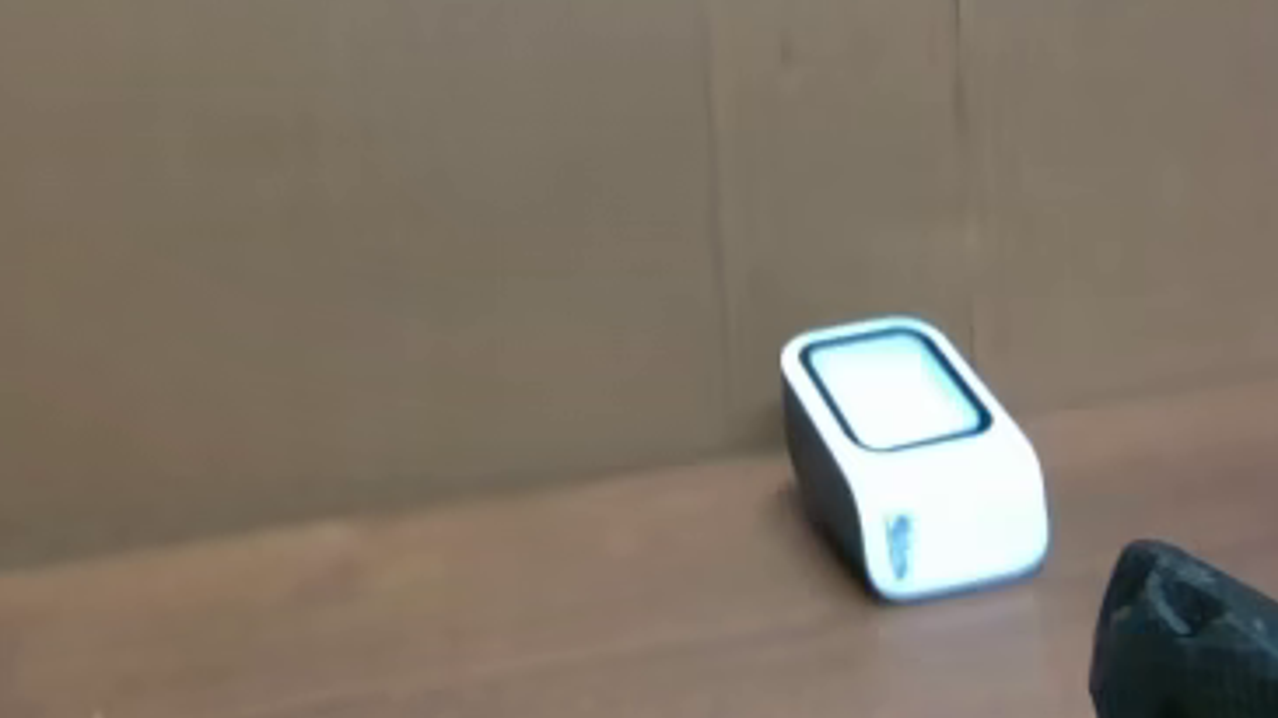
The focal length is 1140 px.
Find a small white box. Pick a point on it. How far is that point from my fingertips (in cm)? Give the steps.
Where the fingertips would meet: at (465, 605), depth ≈ 9.5 cm
Small white box: at (912, 457), depth ≈ 52.8 cm
Forward = object depth − fingertip depth = 52.8 − 9.5 = 43.3 cm
Right of the fingertips ≈ 20.3 cm
Down from the fingertips ≈ 8.5 cm
Distance = √(forward² + right² + down²) = √(43.3² + 20.3² + 8.5²) = 48.6 cm
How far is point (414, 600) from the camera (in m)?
0.578
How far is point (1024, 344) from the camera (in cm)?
68.4
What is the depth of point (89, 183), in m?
0.650
